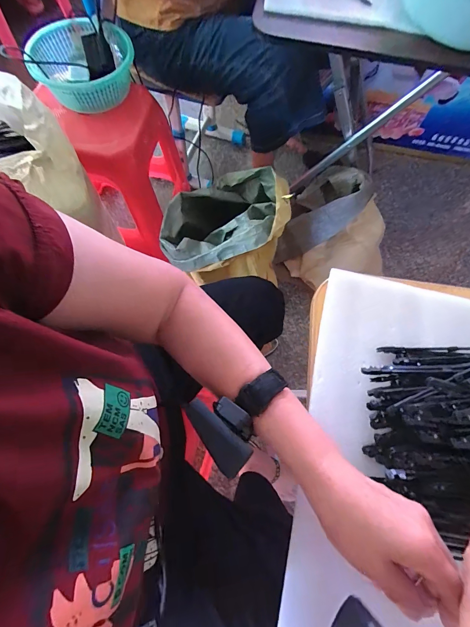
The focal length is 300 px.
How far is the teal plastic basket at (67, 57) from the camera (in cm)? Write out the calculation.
Edge pixels: (23, 57), (134, 57)
Physical span: about 27.0 cm
Span in the image = 134 - 23 = 111 px
Distance = focal length * physical span / span in the image = 300 * 27.0 / 111 = 73.0 cm
